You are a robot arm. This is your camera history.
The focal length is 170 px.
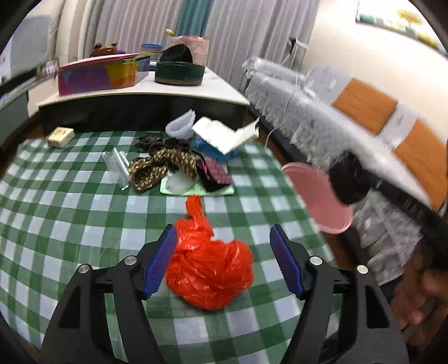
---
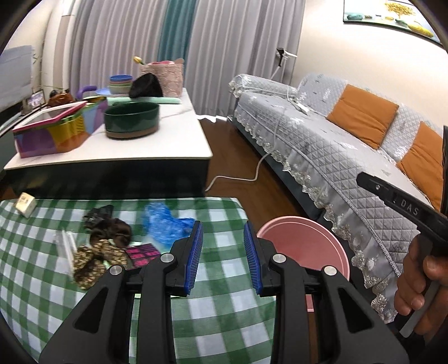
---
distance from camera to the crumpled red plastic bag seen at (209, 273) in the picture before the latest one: 0.134 m
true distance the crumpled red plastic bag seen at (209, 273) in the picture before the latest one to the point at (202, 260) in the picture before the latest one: 0.013 m
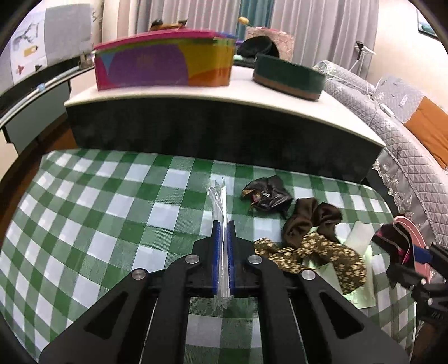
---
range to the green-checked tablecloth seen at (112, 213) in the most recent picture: 0.173 m
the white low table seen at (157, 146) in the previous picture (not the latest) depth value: 0.317 m
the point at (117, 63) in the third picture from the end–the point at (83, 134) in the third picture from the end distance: 0.191 m
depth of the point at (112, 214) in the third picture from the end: 0.200 m
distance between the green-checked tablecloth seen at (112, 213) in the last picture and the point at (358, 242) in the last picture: 0.325 m
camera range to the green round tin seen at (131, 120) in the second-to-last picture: 0.305 m
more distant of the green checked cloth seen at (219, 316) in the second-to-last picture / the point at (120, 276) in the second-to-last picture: The green checked cloth seen at (219, 316) in the second-to-last picture
